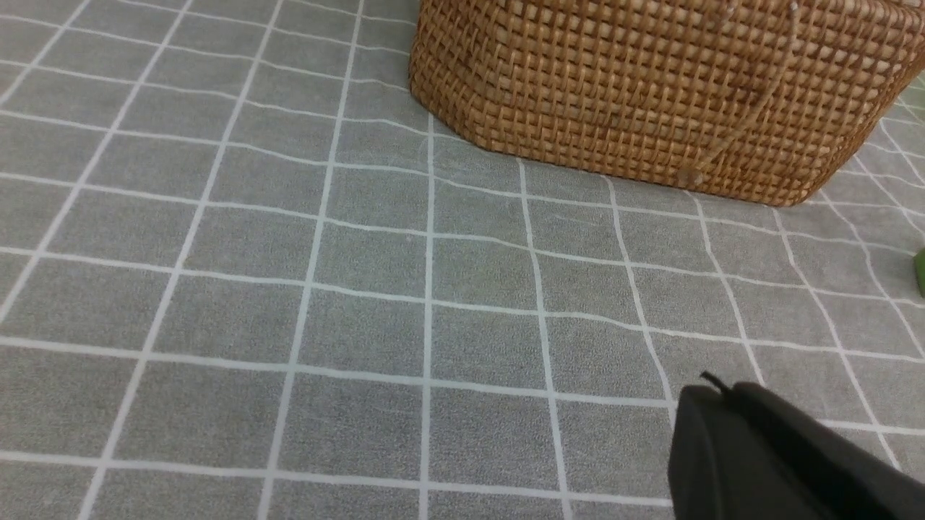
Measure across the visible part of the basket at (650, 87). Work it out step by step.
Actual span ≈ 25.0 cm
Opposite edges: (420, 103), (892, 103)
Apparent span = 892 - 420 = 472 px
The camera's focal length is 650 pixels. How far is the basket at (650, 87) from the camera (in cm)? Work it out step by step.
Depth = focal length · actual span / apparent span = 650 · 25.0 / 472 = 34.4 cm
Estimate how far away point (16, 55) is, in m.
0.325
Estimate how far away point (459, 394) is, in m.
0.252
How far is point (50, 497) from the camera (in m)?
0.190
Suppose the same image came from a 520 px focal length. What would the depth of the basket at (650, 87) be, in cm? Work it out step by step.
Depth = focal length · actual span / apparent span = 520 · 25.0 / 472 = 27.5 cm
